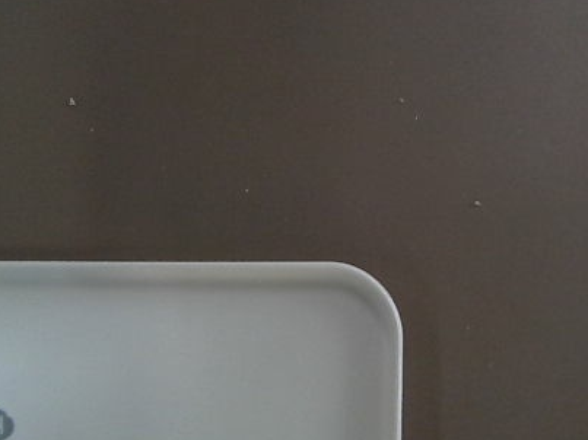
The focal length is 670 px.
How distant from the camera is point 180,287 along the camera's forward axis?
0.330 metres

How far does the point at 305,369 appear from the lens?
0.311 metres

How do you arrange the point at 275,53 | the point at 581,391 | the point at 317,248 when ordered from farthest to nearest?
the point at 275,53
the point at 317,248
the point at 581,391

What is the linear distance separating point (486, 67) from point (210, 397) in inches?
8.02

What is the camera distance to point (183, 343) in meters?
0.326

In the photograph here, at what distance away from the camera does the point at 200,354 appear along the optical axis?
0.323 metres

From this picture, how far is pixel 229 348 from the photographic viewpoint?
0.320m

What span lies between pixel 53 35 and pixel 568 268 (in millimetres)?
287

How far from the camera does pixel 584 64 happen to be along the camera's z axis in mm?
309

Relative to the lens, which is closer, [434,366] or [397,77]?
[434,366]

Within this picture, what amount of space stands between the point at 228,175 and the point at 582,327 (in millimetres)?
181

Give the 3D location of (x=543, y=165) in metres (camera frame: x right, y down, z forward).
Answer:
(0.115, -0.025, 0.305)

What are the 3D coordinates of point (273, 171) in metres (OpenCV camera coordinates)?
(-0.010, -0.024, 0.332)

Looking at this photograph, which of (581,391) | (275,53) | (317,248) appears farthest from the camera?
(275,53)

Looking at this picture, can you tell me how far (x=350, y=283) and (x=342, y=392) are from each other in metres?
0.050

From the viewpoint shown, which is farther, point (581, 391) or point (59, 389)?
point (59, 389)

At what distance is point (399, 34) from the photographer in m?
0.330

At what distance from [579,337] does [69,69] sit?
28.7cm

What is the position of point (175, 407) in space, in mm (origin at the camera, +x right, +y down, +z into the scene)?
(-55, 88, 321)

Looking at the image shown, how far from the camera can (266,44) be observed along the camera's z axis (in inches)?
13.55

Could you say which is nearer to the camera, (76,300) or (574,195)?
(574,195)

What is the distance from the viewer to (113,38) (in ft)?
1.190

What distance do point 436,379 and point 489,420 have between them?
0.094ft
